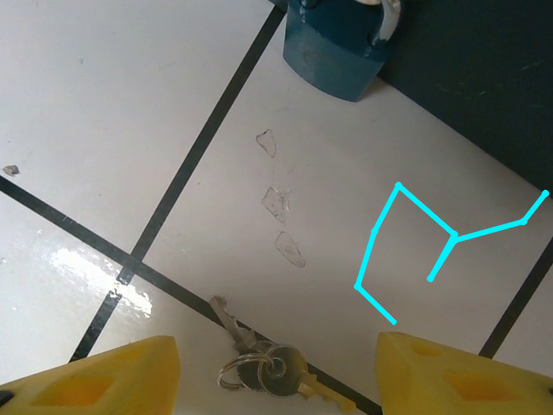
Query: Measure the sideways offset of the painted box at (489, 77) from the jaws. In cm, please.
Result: Right: 4.3 centimeters.
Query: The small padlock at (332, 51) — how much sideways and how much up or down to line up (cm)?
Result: Right: 1.2 centimeters; up: 7.0 centimeters.
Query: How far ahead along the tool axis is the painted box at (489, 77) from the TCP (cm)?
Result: 1.0 centimeters.
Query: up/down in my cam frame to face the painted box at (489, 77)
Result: Up.
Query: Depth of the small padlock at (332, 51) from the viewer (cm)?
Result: 8.1 centimeters.
